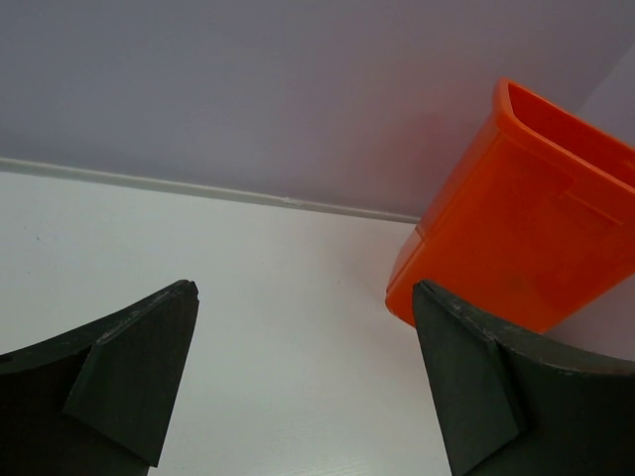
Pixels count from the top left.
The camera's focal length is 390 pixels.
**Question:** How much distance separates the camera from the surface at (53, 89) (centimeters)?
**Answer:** 56.8

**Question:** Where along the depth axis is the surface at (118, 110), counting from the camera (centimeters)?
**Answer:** 61.3

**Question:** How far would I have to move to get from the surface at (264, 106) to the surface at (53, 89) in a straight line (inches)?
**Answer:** 12.4

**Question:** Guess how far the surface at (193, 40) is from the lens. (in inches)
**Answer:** 22.4

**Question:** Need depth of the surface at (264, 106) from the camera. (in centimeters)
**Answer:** 67.1

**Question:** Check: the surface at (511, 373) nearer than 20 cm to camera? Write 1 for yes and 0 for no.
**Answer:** 1

